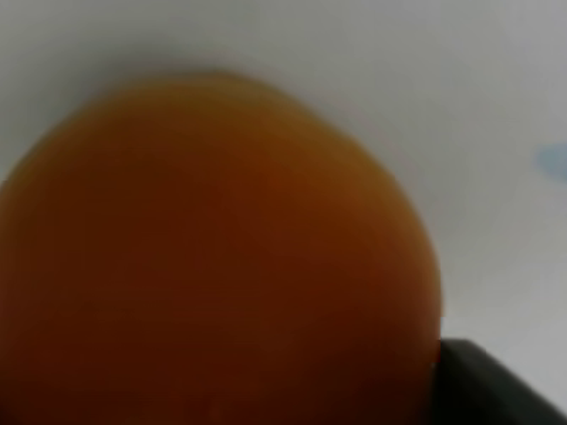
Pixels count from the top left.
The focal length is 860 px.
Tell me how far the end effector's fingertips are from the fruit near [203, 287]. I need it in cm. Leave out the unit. 3.6
